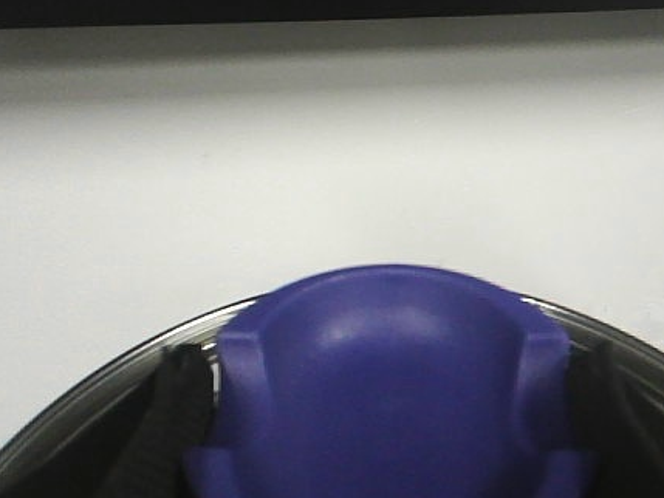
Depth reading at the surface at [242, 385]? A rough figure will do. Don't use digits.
Twelve centimetres.
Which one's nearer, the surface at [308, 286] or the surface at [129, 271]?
The surface at [308, 286].
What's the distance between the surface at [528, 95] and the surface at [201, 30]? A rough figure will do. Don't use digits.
Seventeen centimetres.
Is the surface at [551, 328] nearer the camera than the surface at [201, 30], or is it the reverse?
The surface at [551, 328].
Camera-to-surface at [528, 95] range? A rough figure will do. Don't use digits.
Forty centimetres.
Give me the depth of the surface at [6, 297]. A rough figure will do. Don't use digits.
Forty centimetres.
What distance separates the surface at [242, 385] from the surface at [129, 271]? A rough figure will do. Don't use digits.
Thirty centimetres.
